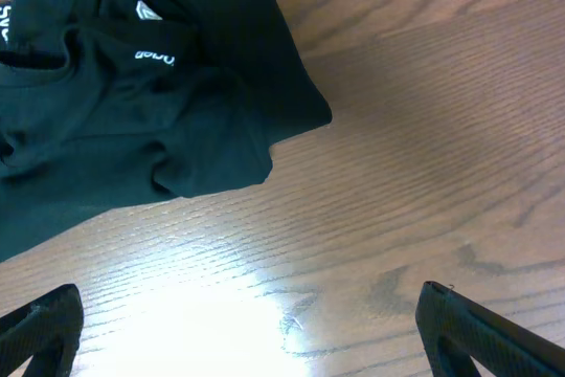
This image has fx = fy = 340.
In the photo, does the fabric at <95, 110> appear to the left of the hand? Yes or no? Yes
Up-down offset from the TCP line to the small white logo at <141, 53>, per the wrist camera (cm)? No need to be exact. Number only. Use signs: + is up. 6
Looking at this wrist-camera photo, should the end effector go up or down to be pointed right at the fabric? up
